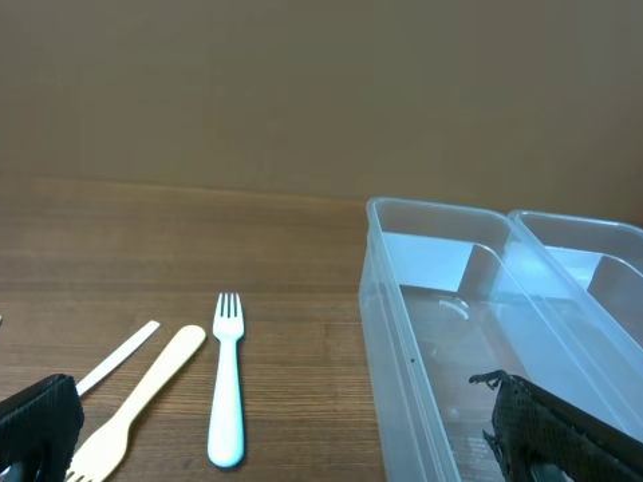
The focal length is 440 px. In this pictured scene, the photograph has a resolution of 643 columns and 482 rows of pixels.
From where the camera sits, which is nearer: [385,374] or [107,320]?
[385,374]

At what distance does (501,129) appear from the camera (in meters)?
0.61

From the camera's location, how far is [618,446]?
67 mm

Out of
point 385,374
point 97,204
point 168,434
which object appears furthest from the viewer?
point 97,204

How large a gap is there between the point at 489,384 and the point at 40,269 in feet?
1.34

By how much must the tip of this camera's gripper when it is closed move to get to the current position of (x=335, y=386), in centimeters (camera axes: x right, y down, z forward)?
(1.8, 7.5, 23.2)

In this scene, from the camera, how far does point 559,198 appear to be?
68.5 cm

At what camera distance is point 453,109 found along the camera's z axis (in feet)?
1.93

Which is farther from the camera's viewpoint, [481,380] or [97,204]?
[97,204]

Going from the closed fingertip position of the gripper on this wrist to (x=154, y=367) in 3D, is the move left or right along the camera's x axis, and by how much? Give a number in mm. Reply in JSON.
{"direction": "left", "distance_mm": 114}

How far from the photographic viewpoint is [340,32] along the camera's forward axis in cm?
52.1

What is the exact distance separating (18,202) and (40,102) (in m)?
0.13

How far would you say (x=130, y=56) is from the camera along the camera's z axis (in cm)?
50.2

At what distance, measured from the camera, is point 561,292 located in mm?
331

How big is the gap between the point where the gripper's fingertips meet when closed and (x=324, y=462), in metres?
0.21

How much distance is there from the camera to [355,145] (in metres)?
0.60

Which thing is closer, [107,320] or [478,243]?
[107,320]

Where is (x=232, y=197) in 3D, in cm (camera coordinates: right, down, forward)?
(-12.2, -5.9, 58.7)

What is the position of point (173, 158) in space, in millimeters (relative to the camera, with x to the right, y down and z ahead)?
(-200, -111, 574)

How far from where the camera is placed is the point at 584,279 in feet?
1.50

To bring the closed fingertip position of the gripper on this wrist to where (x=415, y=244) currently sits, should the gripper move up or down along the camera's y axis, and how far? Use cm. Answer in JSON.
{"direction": "up", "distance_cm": 3.1}

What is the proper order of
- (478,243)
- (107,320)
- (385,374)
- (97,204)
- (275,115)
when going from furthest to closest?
1. (275,115)
2. (97,204)
3. (478,243)
4. (107,320)
5. (385,374)

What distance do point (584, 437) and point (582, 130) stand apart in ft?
2.20

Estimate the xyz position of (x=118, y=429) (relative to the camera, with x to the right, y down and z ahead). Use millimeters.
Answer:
(-127, 118, 261)

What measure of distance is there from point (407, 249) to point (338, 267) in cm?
8.4

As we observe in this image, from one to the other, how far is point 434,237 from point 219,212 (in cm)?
27.0
